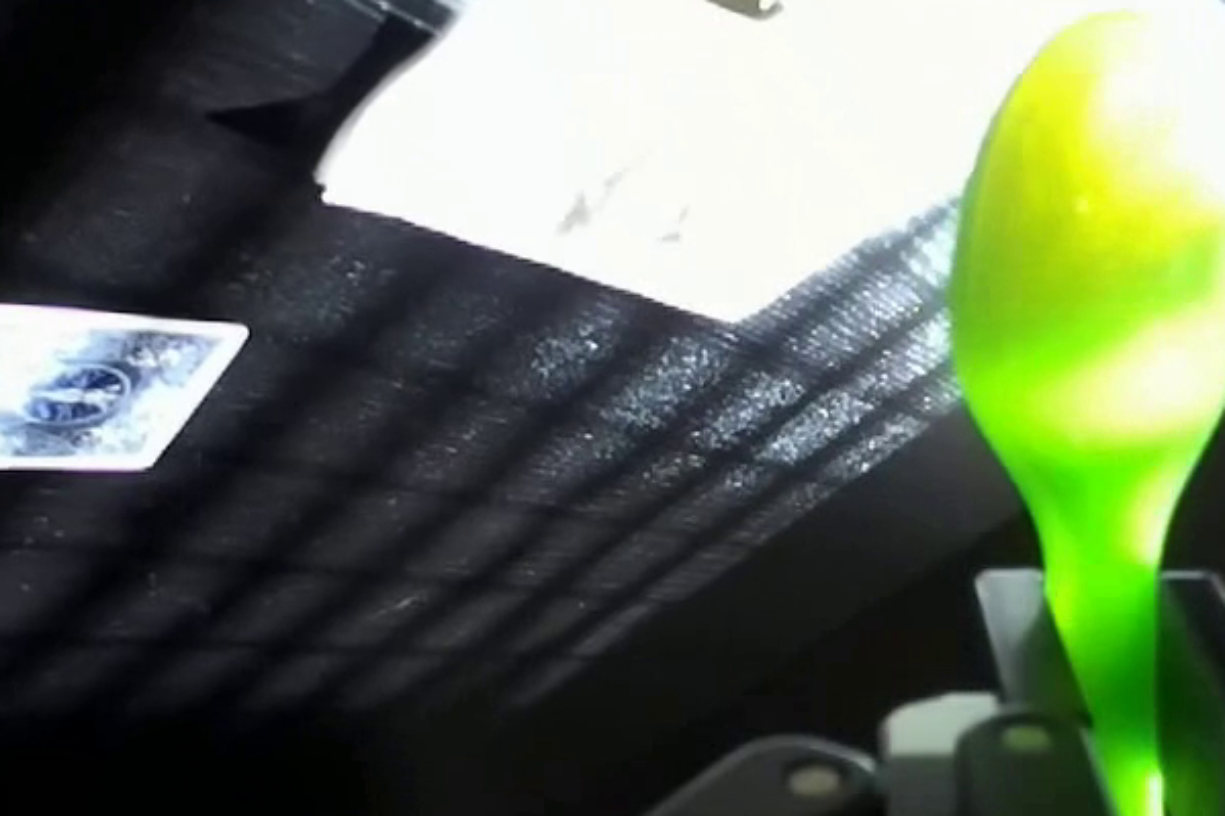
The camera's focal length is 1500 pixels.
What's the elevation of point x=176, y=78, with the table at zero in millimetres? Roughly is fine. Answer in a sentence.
Its height is 0 millimetres.
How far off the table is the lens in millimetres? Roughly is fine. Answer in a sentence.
It's 214 millimetres up.
